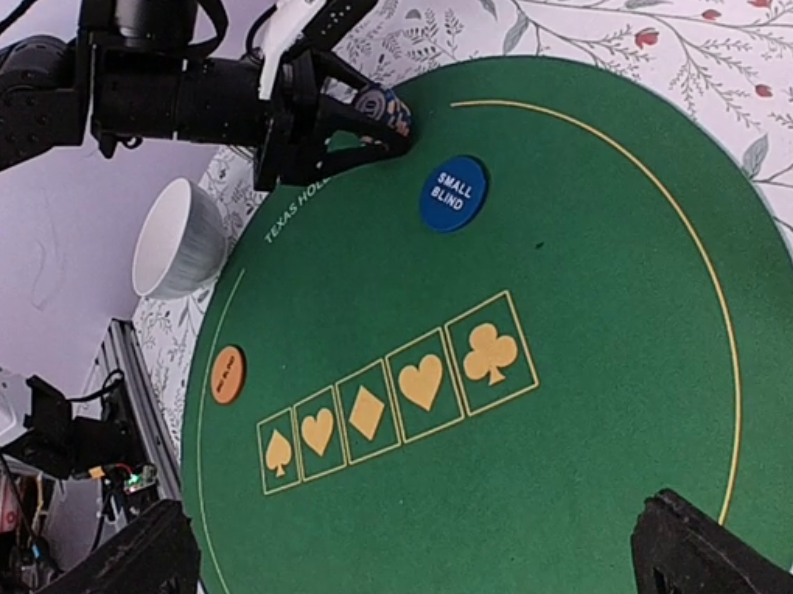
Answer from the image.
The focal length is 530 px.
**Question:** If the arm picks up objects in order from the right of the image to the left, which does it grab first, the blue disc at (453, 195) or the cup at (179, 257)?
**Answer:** the blue disc

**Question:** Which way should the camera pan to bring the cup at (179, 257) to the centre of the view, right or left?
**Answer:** left

